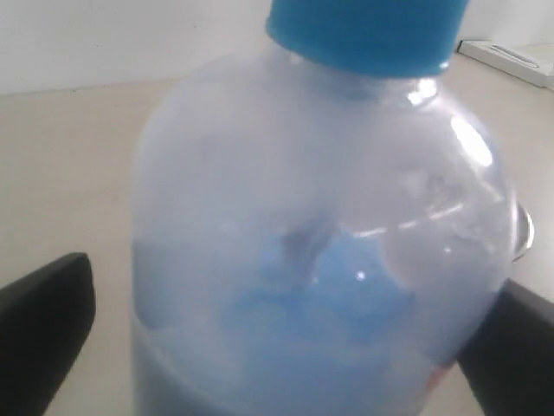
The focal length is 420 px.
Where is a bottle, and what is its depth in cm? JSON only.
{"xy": [324, 203], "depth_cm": 36.5}
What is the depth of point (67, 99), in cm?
45.0
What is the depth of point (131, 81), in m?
0.496
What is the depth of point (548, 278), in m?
0.325
